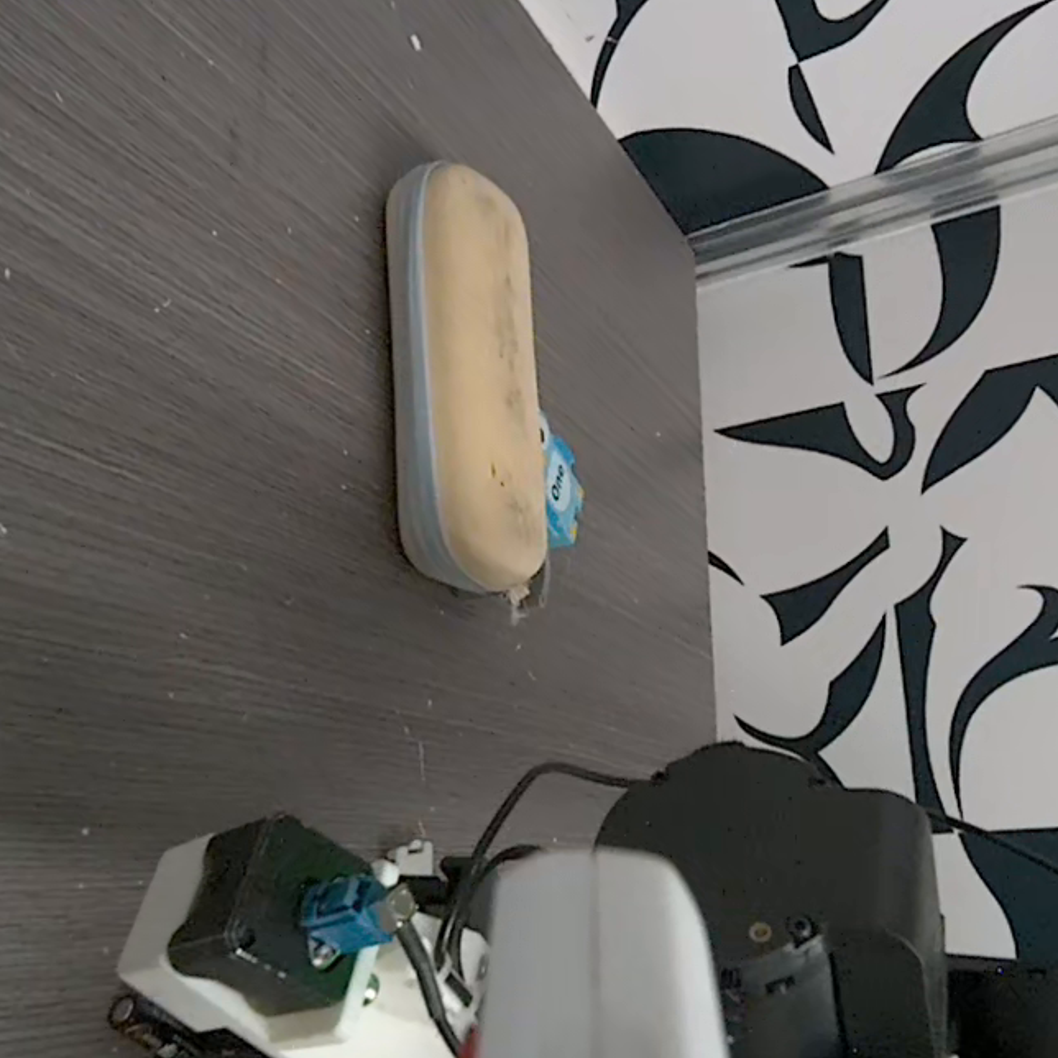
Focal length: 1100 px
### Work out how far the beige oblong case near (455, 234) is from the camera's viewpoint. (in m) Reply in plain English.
The beige oblong case near (455, 234) appears at a camera distance of 0.480 m.

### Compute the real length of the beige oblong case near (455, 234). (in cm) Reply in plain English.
Judging from the image, the beige oblong case near (455, 234) is about 17.7 cm long.

